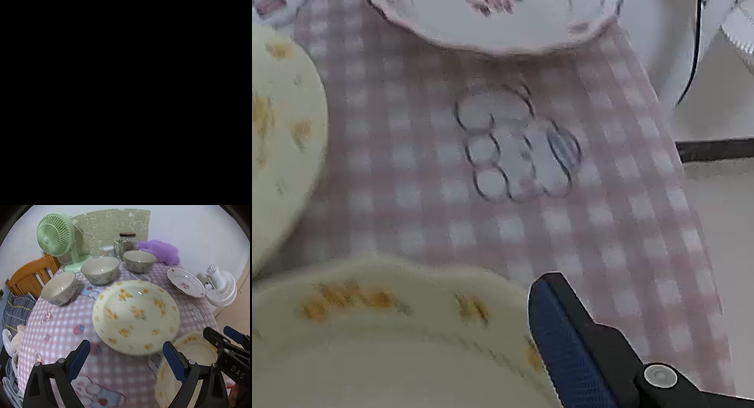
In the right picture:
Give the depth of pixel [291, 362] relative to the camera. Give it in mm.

176 millimeters

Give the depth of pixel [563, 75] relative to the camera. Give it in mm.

289 millimeters

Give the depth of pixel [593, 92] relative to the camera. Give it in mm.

285 millimeters

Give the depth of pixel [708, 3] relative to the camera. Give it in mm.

500 millimeters

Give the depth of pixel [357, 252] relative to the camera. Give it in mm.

220 millimeters

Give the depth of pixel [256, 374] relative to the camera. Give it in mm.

171 millimeters

